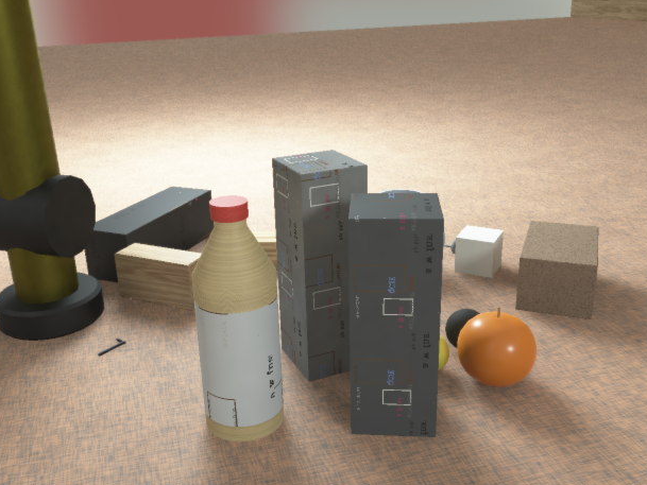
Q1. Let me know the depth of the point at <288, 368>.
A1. From where the picture was taken, the point at <288, 368> is about 68.2 centimeters away.

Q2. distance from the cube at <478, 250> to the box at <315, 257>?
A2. The vector from the cube at <478, 250> to the box at <315, 257> has a length of 32.5 centimeters.

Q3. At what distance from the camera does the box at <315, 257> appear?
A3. Seen from the camera, the box at <315, 257> lies at a depth of 61.7 centimeters.

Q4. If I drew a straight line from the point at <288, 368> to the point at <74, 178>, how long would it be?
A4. A string stretched from the point at <288, 368> to the point at <74, 178> would measure 31.1 centimeters.

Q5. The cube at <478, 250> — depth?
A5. The depth at the cube at <478, 250> is 87.1 centimeters.

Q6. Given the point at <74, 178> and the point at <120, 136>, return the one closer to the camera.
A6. When the point at <74, 178> and the point at <120, 136> are compared by distance to the camera, the closer is the point at <74, 178>.

